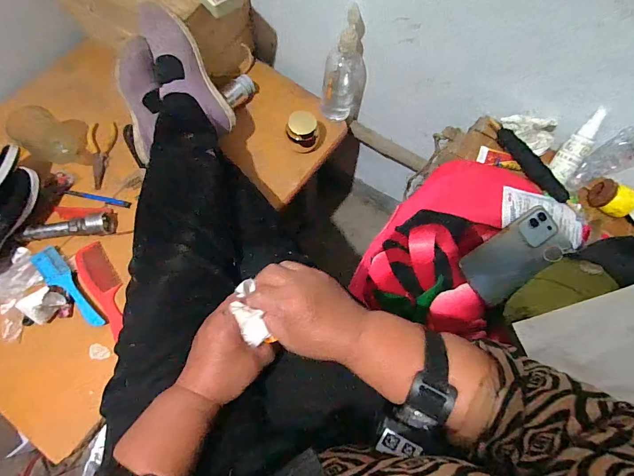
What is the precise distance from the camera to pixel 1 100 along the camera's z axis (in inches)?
27.79

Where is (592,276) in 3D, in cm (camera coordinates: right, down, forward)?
(32.8, 4.6, 40.4)

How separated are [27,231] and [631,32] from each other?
3.117ft

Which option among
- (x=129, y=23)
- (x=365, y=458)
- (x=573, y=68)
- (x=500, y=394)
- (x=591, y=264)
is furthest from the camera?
(x=129, y=23)

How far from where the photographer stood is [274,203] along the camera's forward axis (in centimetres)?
68.2

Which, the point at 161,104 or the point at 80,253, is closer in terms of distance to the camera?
the point at 161,104

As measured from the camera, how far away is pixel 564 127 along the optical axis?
535mm

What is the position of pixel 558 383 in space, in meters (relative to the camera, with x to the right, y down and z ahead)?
(0.195, 0.117, 0.274)

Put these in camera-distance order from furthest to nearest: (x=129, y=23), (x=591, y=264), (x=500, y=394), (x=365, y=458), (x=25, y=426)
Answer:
1. (x=129, y=23)
2. (x=25, y=426)
3. (x=591, y=264)
4. (x=365, y=458)
5. (x=500, y=394)

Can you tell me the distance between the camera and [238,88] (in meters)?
0.719

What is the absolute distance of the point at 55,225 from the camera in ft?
2.093

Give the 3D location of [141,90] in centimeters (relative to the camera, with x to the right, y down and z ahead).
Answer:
(-29.5, -24.6, 56.9)

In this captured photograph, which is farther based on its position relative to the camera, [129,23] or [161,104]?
[129,23]

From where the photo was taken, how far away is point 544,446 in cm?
25.6

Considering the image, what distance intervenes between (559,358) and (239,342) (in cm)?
35.4

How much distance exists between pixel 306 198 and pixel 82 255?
1.591ft

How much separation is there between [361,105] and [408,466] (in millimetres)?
718

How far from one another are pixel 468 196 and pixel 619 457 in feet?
1.188

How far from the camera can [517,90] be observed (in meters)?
0.546

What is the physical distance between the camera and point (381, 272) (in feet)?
1.687

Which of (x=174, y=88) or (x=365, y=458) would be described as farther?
(x=174, y=88)

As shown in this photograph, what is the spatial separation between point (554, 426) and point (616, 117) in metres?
0.453

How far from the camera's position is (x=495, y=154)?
1.771 feet
